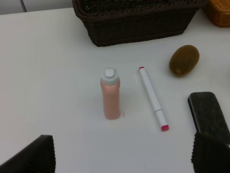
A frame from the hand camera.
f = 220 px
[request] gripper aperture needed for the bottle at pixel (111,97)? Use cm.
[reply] 3.0 centimetres
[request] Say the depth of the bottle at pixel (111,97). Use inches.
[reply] 14.7 inches
